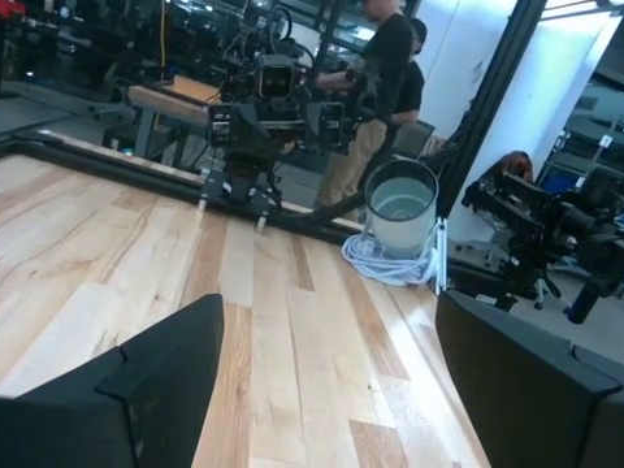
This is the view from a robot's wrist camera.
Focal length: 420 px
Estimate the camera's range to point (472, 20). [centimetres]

293.9

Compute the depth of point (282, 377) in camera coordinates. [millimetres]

386

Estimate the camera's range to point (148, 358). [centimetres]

6.8

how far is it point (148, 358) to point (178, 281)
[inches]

17.0

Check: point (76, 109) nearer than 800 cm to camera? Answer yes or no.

Yes

